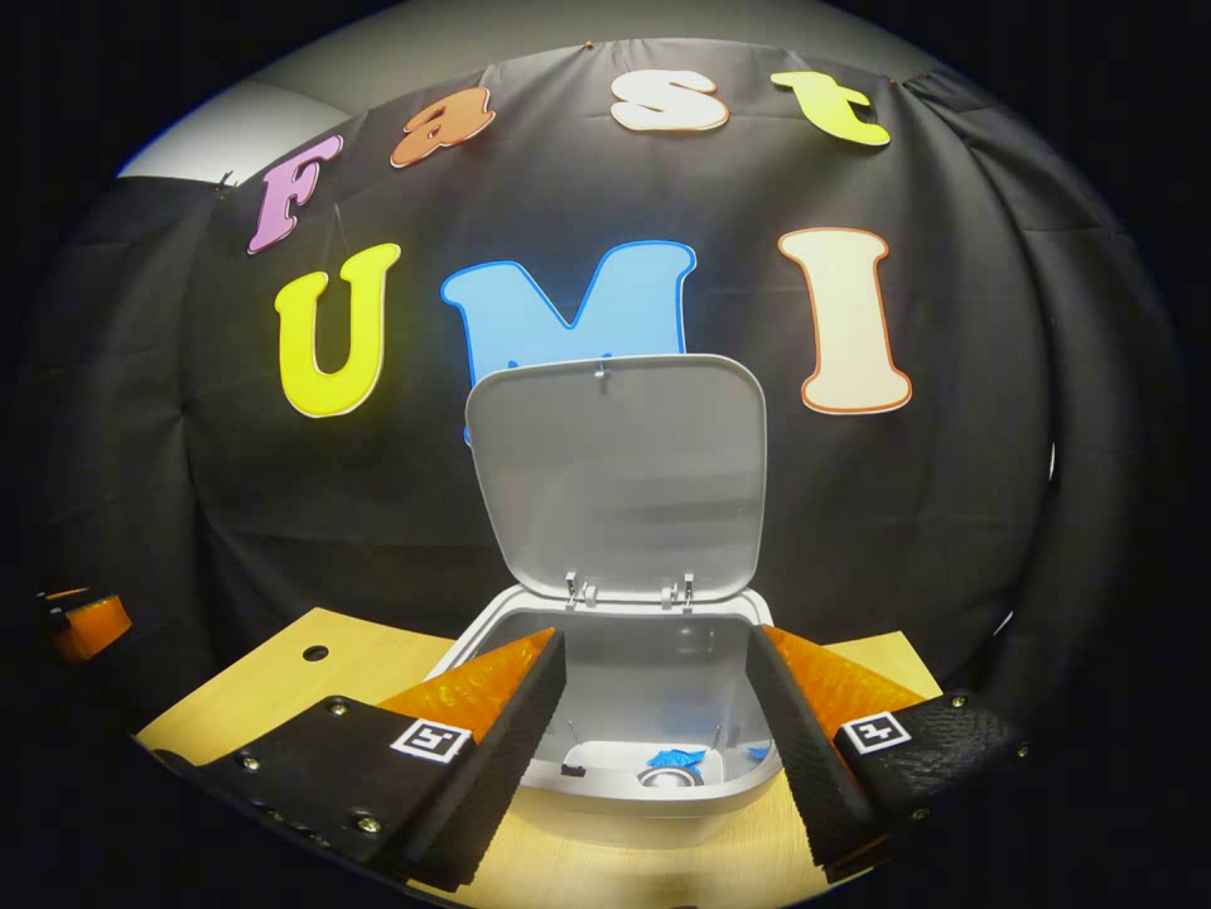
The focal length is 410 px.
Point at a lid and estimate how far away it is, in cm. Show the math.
Pixel: (620, 474)
Endpoints: (478, 483), (766, 483)
Span in pixels = 766 - 478 = 288 px
Physical span ≈ 19.6 cm
Depth = focal length × physical span / span in pixels = 410 × 19.6 / 288 = 27.9 cm
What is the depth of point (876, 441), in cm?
49.0
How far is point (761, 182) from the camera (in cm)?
41.2
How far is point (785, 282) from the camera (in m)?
0.448
